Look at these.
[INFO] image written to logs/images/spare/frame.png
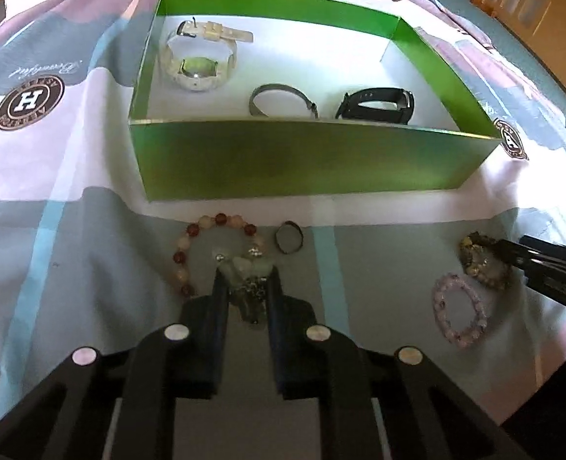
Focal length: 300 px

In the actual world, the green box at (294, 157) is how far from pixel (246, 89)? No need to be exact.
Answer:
5 inches
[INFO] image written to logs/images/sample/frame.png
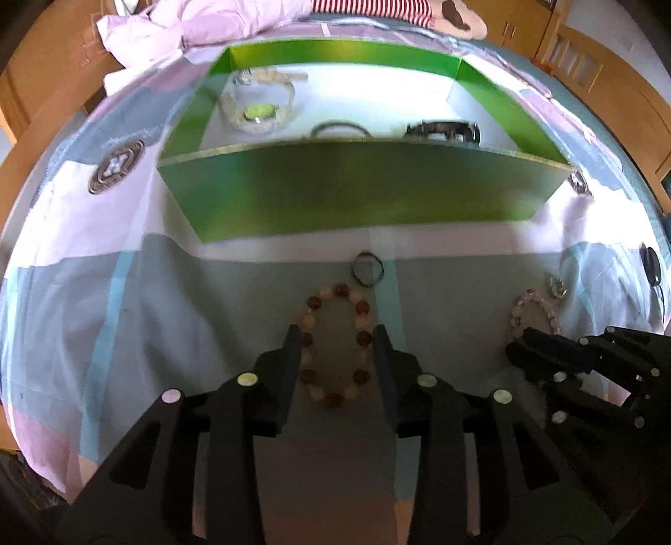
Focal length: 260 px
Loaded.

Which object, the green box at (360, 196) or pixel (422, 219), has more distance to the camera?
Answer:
pixel (422, 219)
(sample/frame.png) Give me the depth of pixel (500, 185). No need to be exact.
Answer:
5 inches
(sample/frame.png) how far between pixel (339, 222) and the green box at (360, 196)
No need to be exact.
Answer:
1 inch
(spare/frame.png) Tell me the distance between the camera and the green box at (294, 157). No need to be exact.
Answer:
7 inches
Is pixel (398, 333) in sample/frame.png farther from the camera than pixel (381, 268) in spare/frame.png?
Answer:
nope
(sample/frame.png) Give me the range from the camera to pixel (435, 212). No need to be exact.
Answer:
6 inches
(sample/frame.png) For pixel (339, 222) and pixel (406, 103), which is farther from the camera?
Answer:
pixel (406, 103)
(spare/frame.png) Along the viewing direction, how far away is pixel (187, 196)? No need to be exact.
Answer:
7 inches
